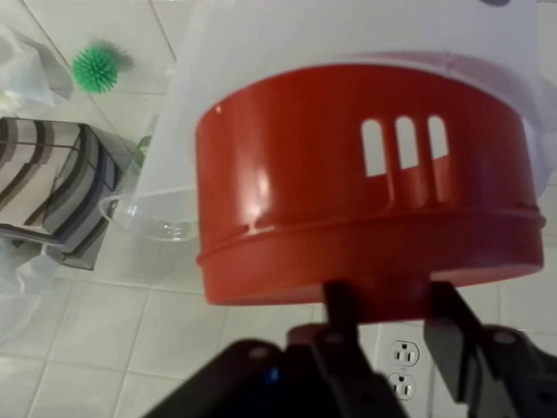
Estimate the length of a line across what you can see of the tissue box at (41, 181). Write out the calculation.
Actual size: about 13.5 cm
Edges: (22, 239), (61, 122)
Size in the image = sqrt((61 - 22)^2 + (239 - 122)^2) = 123 px
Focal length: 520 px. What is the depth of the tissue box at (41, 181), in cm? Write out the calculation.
Depth = focal length * actual size / size in the image = 520 * 13.5 / 123 = 57.1 cm
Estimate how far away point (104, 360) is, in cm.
67.7
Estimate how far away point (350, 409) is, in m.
0.092
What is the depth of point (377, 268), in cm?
13.5
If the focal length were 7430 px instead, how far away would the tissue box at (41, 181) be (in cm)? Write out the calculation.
Depth = focal length * actual size / size in the image = 7430 * 13.5 / 123 = 815.5 cm
